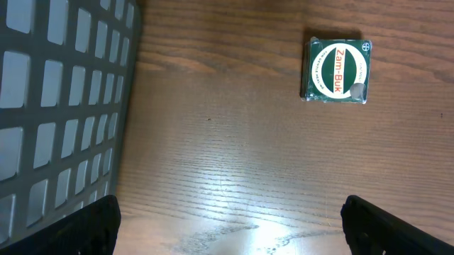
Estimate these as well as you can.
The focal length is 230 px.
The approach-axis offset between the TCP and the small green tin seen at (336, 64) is 167 millimeters.
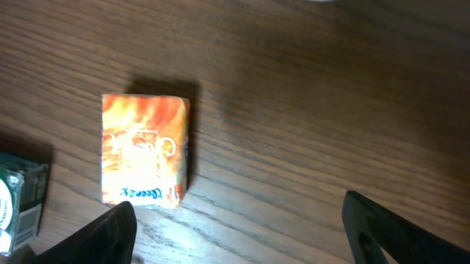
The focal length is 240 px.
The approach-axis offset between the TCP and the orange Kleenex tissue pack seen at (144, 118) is 65 millimeters.
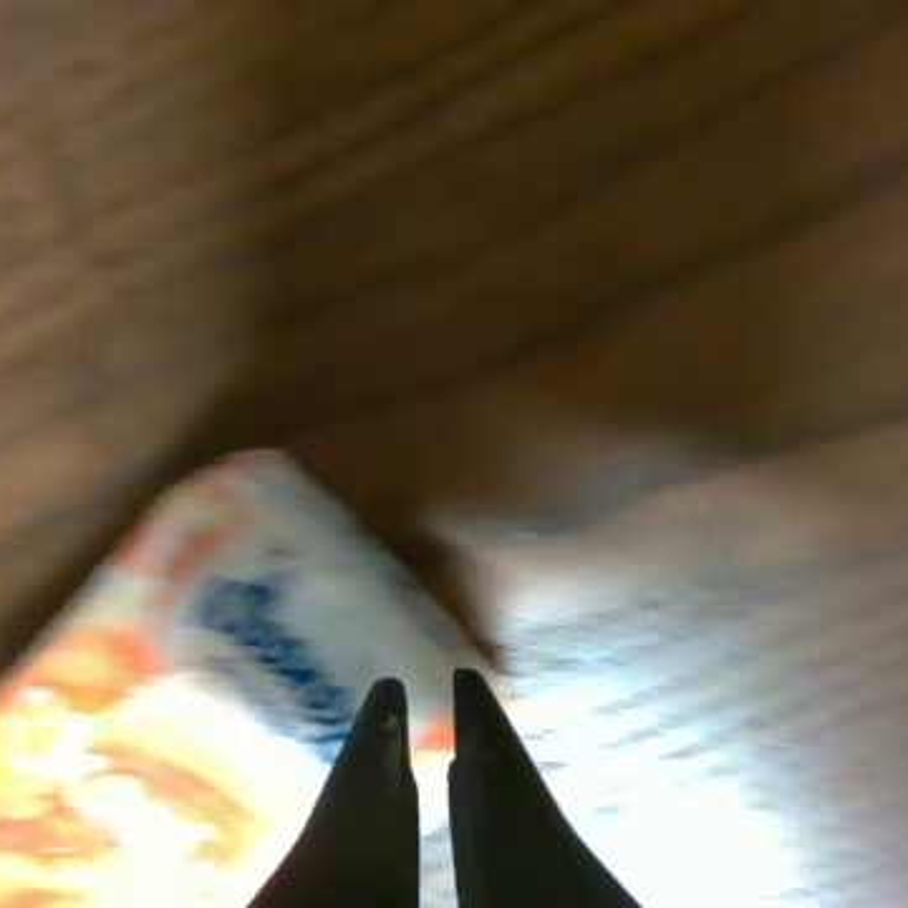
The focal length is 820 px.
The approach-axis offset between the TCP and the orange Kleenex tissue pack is 8 millimeters.
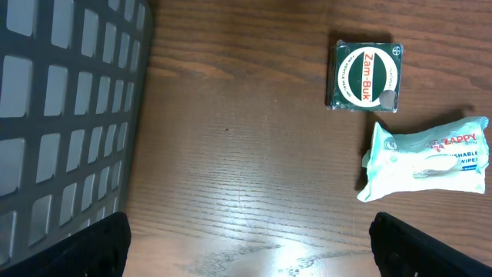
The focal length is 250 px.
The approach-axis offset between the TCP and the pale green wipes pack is 124 millimeters.
